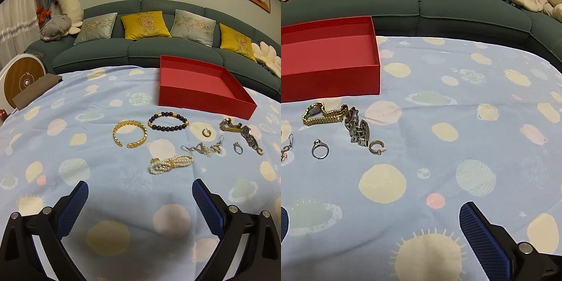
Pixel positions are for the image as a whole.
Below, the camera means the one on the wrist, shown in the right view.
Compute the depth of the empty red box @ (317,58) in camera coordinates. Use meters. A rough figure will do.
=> Around 0.35 meters.
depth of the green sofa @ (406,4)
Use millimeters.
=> 824 millimeters.
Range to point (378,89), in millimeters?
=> Looks like 286 millimeters.
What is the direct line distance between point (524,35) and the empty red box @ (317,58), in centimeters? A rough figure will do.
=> About 114 centimeters apart.
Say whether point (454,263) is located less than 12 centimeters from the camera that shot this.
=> no
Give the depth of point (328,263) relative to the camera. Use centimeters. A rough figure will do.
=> I'd say 14 centimeters.
